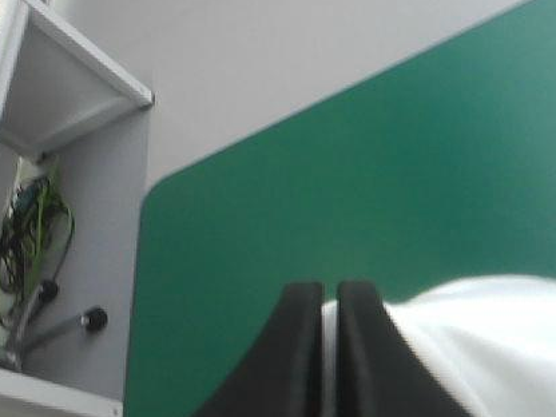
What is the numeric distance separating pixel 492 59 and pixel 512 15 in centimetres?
5.0

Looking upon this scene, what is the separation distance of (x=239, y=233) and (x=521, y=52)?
0.303 meters

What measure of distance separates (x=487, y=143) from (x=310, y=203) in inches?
6.57

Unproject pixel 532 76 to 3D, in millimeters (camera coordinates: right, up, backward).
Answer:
(211, 109, -529)

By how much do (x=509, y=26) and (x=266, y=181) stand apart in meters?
0.270

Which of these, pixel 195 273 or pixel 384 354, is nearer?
pixel 384 354

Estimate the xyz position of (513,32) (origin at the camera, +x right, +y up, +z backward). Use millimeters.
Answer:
(209, 156, -565)

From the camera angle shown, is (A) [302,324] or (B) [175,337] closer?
(A) [302,324]

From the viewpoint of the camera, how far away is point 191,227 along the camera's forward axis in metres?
0.676

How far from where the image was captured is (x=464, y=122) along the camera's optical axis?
21.55 inches

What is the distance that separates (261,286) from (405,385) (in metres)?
0.505

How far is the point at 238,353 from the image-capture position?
564 mm

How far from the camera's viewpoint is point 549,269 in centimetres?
44.1

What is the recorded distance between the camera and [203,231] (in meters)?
0.664

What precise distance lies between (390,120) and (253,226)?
162mm

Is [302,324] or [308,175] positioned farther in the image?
[308,175]

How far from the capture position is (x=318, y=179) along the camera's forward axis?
61.0 cm

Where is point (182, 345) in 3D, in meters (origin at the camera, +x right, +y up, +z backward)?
(-0.083, -0.120, -0.604)

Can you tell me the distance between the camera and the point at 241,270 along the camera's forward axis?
60.7 cm

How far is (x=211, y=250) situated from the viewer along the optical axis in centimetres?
64.2

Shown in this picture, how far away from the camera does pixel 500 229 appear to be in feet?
1.564
